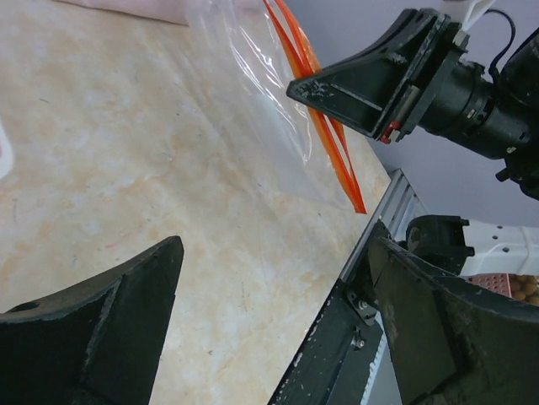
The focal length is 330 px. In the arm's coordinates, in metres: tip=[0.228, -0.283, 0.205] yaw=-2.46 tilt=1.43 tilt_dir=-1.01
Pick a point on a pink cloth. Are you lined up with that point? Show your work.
Pink cloth: pixel (150, 12)
Where the gripper would land if it went straight down: (135, 311)
Offset right in the image ~ -0.063 m (as if seen from straight overhead; perspective puts the point's pixel right of the landing spot)
Offset up in the image ~ 0.328 m
Image right, in the arm's axes = (cos(yaw), sin(yaw)) = (cos(-2.46), sin(-2.46)) = (-0.777, -0.630)
Image up, in the arm's axes = (-sin(yaw), cos(yaw)) = (0.630, -0.777)
Move = offset right * image right + offset up * image up = -0.063 * (-0.777, -0.630) + 0.328 * (0.630, -0.777) = (0.256, -0.215) m
New position = tip + move = (0.228, -0.283) + (0.256, -0.215) = (0.484, -0.498) m
Length of the move = sqrt(0.256**2 + (-0.215)**2) = 0.334 m
Lined up (within 0.02 m)? 0.334 >= 0.02, so no
